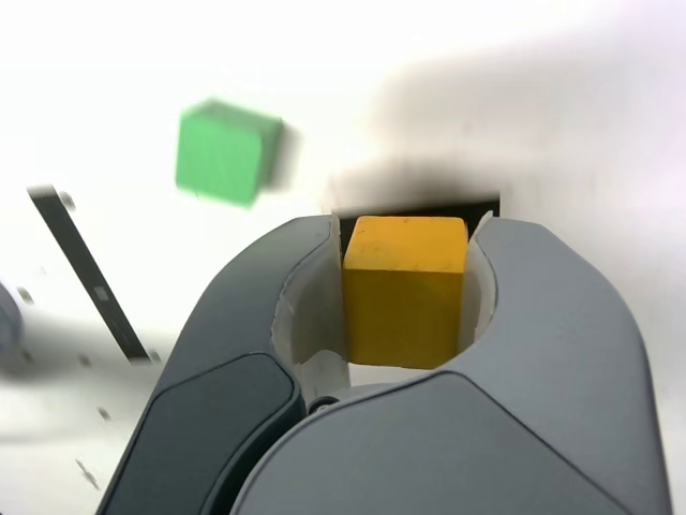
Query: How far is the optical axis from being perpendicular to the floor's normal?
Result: 58 degrees
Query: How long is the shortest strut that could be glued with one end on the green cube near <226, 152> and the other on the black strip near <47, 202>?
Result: 4.5 inches
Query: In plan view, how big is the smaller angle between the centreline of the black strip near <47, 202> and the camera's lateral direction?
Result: 79 degrees
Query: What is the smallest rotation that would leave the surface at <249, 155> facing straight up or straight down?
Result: 1 degree
